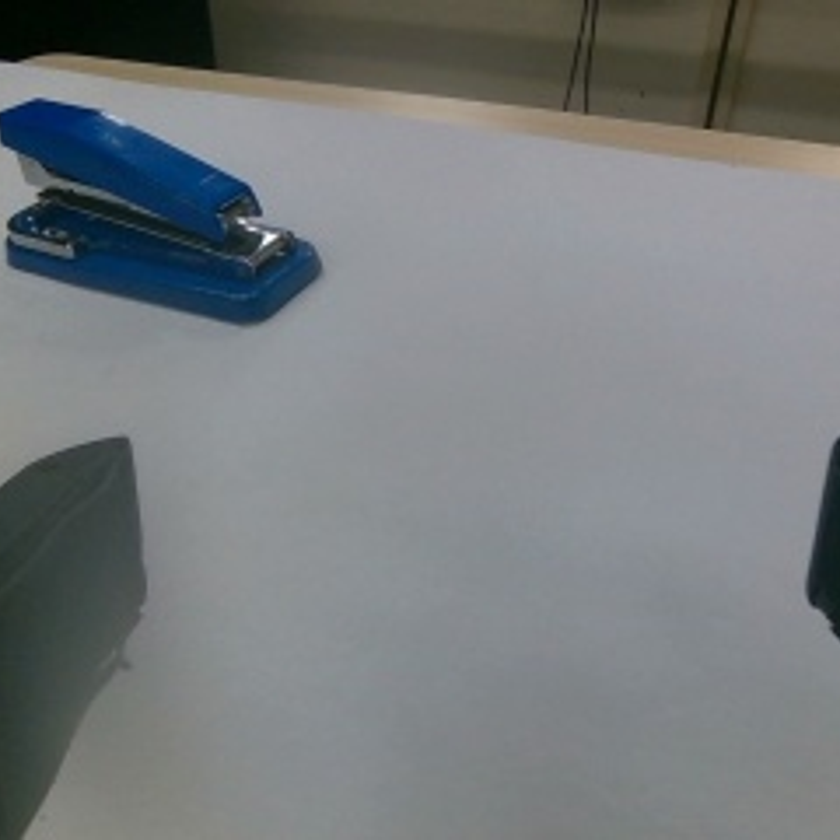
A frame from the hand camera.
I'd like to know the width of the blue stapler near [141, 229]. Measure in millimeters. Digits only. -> 57
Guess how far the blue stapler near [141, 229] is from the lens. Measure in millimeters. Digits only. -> 287
